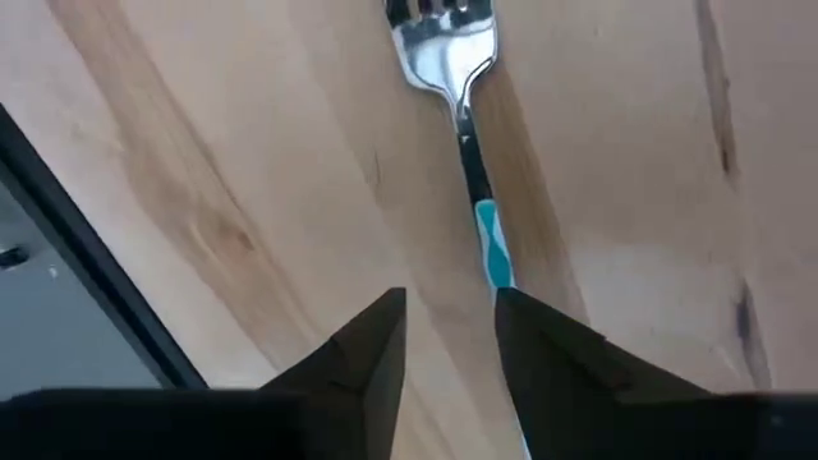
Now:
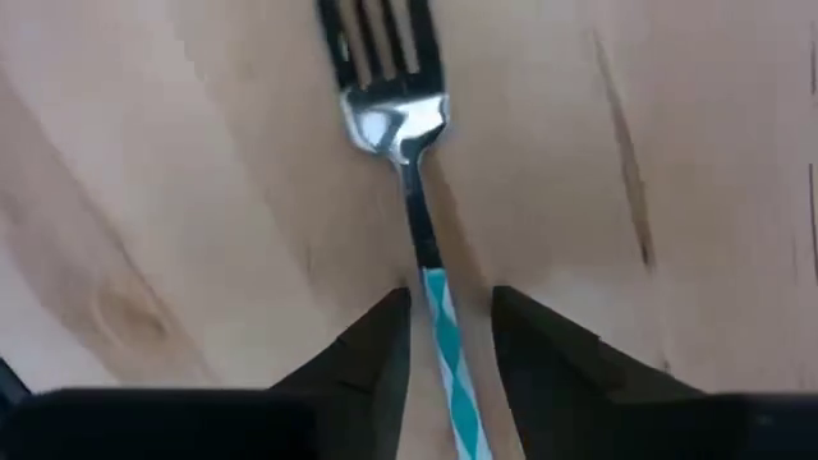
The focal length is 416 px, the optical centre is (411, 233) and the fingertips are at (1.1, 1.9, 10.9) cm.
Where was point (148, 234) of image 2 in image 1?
[238, 154]
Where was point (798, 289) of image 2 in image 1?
out of view
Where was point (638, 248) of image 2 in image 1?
[719, 156]
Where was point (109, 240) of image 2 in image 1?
[202, 157]
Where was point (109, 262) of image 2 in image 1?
[203, 178]
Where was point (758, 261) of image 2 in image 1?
out of view
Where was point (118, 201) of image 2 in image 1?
[214, 123]
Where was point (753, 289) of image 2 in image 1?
out of view
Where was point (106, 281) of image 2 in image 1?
[201, 197]
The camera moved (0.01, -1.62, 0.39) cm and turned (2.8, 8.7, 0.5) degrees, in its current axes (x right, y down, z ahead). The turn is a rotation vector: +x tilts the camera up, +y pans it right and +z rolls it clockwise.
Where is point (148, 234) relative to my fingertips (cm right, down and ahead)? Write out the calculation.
Same point in image 1: (238, 154)
Lens distortion: small
With the camera's turn undone = (238, 154) rotated by (-2.8, -8.7, -0.5) degrees = (159, 171)
Disparity in y = 171 - 234 = -63 px
Pixels from centre = 171 - 233 = -62 px
Depth = (focal length * move down - pixels from centre * move ahead) / disparity = (416 * (-1.62) - (-62) * 0.39) / (-63) = (-673.92 - (-24.18)) / (-63) = -649.74 / (-63) = 10.3 cm
Right of the camera = (x - centre x) * depth / focal length = (148 - 411) * 10.3 / 416 = -6.5 cm
Down from the camera = (y - centre y) * depth / focal length = (234 - 233) * 10.3 / 416 = 0.0 cm
From the fingertips = (right, down, depth) - fingertips = (-6.5, 0.0, 10.3) - (1.1, 1.9, 10.9) = (-7.6, -1.9, -0.6) cm
Between the fingers? no
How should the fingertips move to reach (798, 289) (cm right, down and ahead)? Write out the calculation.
Same point in image 1: out of view, so can't triangulate
Depth ~ 10.1 cm
Right of the camera = (x - centre x) * depth / focal length = (798 - 411) * 10.1 / 416 = 9.4 cm
Down from the camera = (y - centre y) * depth / focal length = (289 - 233) * 10.1 / 416 = 1.4 cm
From the fingertips = (right, down, depth) - fingertips = (9.4, 1.4, 10.1) - (1.1, 1.9, 10.9) = (8.3, -0.5, -0.8) cm
Between the fingers? no
